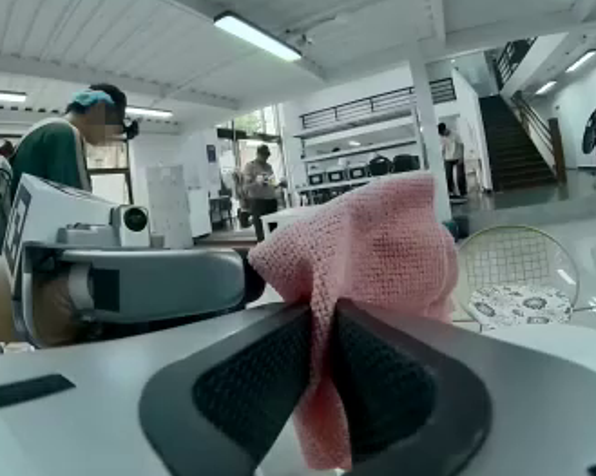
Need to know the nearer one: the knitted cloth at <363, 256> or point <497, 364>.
point <497, 364>
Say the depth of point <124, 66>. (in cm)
264.6 cm
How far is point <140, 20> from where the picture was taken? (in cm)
187.8 cm
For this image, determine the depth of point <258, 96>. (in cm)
424.7 cm
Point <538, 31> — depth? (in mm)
2055 mm
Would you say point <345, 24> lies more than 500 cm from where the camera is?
no
